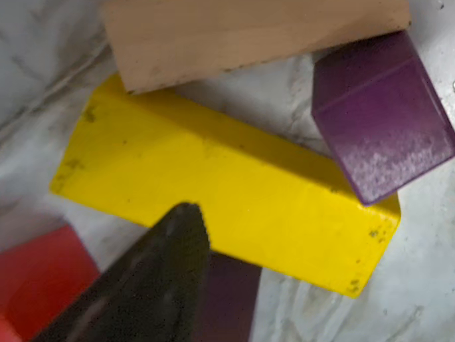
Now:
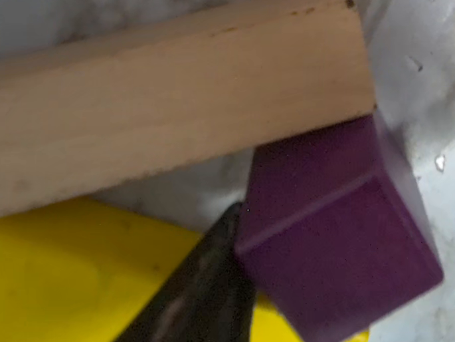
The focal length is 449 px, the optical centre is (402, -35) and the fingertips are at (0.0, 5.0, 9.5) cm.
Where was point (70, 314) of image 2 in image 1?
[180, 178]
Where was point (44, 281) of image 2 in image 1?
[163, 147]
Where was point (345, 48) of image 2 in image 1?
out of view
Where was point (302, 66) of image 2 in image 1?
out of view
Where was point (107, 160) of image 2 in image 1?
[215, 54]
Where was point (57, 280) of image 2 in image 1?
[173, 148]
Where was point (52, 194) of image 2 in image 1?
[175, 78]
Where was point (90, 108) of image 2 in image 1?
[208, 11]
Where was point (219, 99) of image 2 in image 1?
[297, 10]
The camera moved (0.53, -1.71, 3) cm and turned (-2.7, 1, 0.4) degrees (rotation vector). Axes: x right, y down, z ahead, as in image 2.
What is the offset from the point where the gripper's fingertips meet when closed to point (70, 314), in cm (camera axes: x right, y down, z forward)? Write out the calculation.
In image 1: (180, 178)
Lens distortion: small
Without the rotation = (180, 178) rotated by (2.7, -1, -0.4) degrees = (176, 156)
Parallax in y = 156 − 314 = -158 px
Pixels from centre = 156 − (-35) = 191 px
Depth = (focal length × move down − pixels from centre × move ahead) ÷ parallax = (449 × (-1.71) − 191 × 3) ÷ (-158) = (-767.79 − 573) ÷ (-158) = -1340.79 ÷ (-158) = 8.5 cm
Right of the camera ≈ -6.3 cm
Down from the camera ≈ 6.2 cm
Offset = (right, down, depth) − fingertips = (-6.3, 6.2, 8.5) − (0.0, 5.0, 9.5) = (-6.3, 1.2, -1.0) cm
If I closed now, would that point be between the fingertips? no
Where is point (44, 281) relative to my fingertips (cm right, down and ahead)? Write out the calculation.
In image 1: (163, 147)
Lens distortion: small
Without the rotation = (163, 147) rotated by (2.7, -1, -0.4) degrees = (158, 126)
Parallax in y = 126 − 281 = -155 px
Pixels from centre = 126 − (-35) = 161 px
Depth = (focal length × move down − pixels from centre × move ahead) ÷ parallax = (449 × (-1.71) − 161 × 3) ÷ (-155) = (-767.79 − 483) ÷ (-155) = -1250.79 ÷ (-155) = 8.1 cm
Right of the camera ≈ -6.5 cm
Down from the camera ≈ 5.3 cm
Offset = (right, down, depth) − fingertips = (-6.5, 5.3, 8.1) − (0.0, 5.0, 9.5) = (-6.5, 0.3, -1.4) cm
If I closed now, would that point be between the fingertips? no
